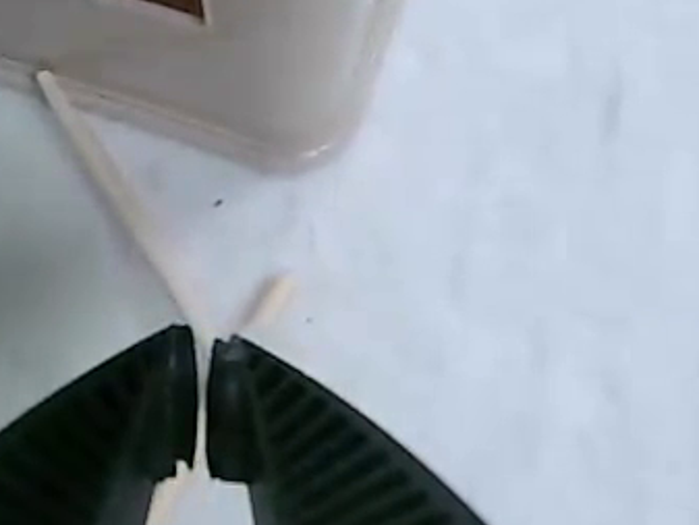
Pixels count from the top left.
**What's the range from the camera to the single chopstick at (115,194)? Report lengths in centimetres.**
21 centimetres.

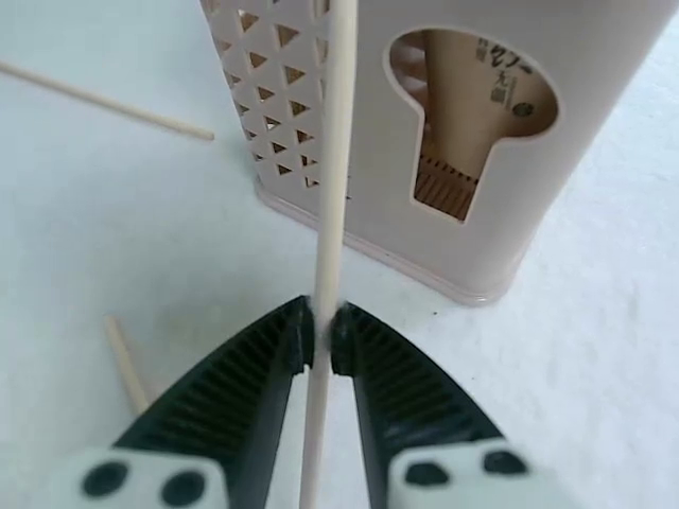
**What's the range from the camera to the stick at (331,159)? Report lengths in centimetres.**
12 centimetres.

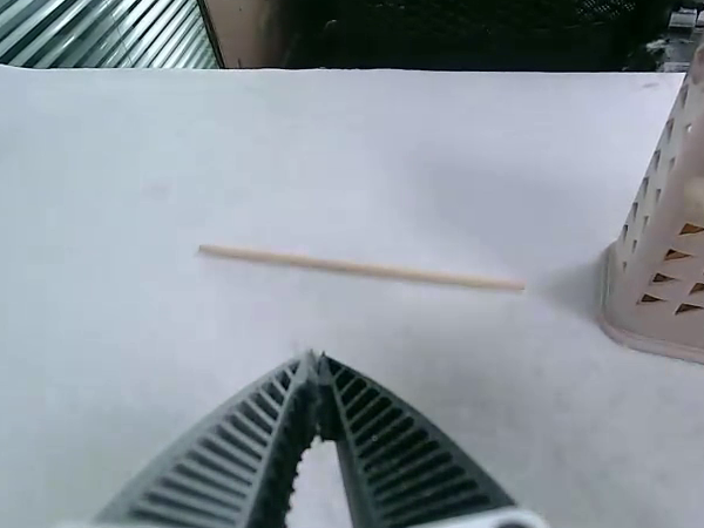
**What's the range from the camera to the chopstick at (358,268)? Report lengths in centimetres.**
30 centimetres.

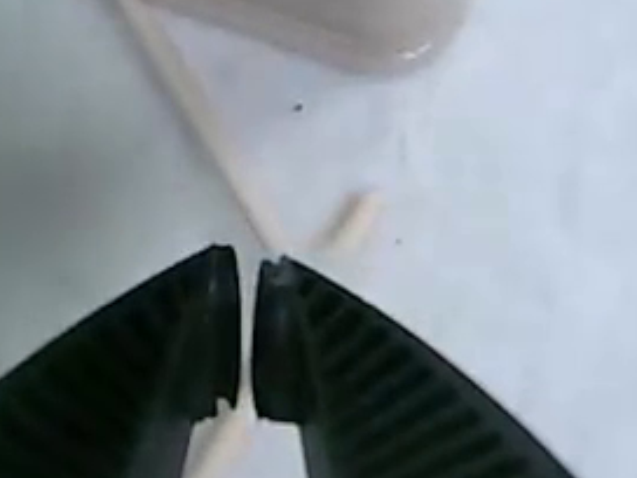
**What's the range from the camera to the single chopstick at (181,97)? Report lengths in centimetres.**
22 centimetres.

